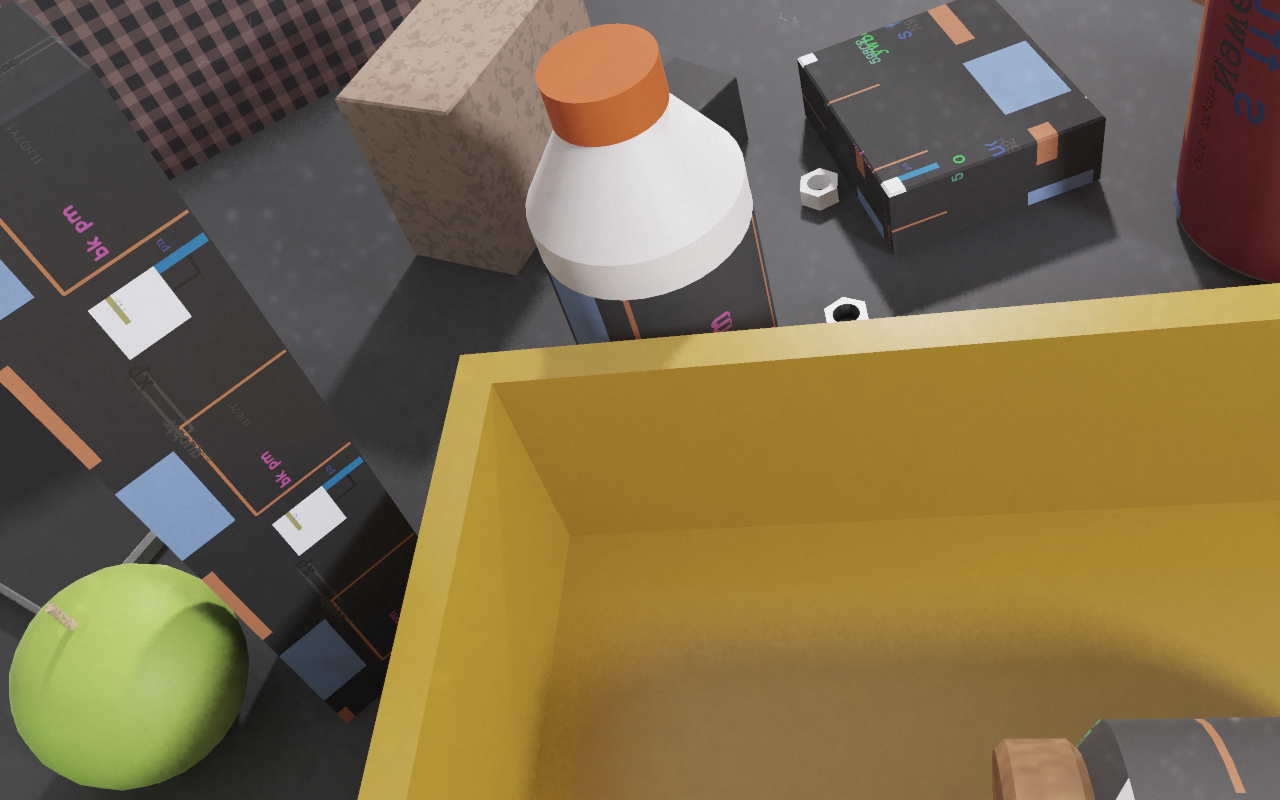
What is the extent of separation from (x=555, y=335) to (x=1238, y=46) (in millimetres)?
220

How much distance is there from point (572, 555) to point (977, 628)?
0.114 meters

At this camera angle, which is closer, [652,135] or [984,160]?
[652,135]

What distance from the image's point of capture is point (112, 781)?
0.303 m

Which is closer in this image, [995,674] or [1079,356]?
[1079,356]

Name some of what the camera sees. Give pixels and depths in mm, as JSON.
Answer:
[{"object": "bottle", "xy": [641, 200], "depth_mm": 285}]

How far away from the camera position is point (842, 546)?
0.325 m

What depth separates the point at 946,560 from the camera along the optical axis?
1.033 feet

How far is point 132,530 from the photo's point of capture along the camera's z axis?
38.1cm

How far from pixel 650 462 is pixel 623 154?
8.2 centimetres

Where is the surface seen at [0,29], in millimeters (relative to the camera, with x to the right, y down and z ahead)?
(-114, -66, 210)

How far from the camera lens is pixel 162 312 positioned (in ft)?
0.743

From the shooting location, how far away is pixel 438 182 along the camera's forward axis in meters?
0.402

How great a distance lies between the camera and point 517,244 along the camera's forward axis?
42.2cm

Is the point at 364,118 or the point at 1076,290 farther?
the point at 364,118

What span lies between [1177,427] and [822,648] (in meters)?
0.103

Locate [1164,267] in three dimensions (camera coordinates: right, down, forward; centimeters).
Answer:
(16.1, -4.1, 36.3)

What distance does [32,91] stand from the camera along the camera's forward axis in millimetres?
194
